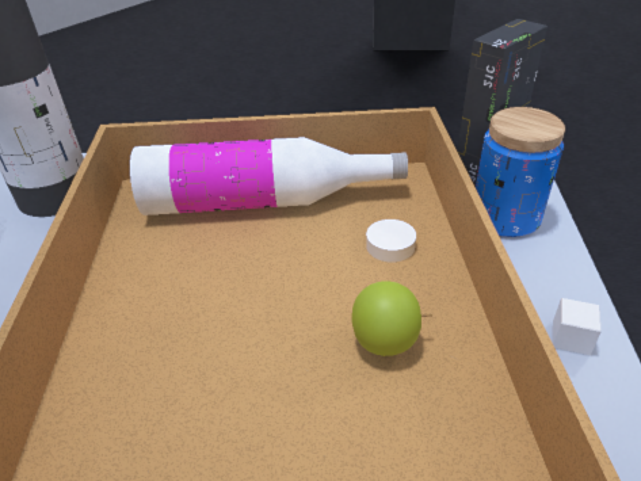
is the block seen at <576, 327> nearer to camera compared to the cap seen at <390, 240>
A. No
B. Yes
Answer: B
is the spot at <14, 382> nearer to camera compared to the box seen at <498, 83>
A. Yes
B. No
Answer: A
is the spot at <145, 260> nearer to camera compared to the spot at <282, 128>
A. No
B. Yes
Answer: B
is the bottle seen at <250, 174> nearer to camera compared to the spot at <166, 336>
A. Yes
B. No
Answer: B
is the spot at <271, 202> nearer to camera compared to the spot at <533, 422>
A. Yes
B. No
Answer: B
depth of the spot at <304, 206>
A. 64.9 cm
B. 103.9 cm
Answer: A
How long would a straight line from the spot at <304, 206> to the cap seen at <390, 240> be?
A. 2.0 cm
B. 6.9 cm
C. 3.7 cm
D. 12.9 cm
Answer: D
